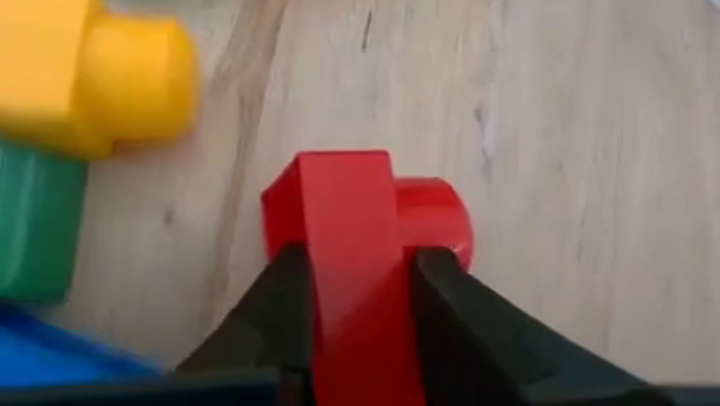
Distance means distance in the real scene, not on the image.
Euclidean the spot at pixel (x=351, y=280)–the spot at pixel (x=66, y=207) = 6.5 cm
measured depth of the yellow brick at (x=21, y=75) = 9.5 cm
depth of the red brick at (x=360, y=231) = 9.7 cm
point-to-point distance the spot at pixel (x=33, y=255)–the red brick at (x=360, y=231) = 6.3 cm
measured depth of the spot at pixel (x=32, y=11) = 9.8 cm
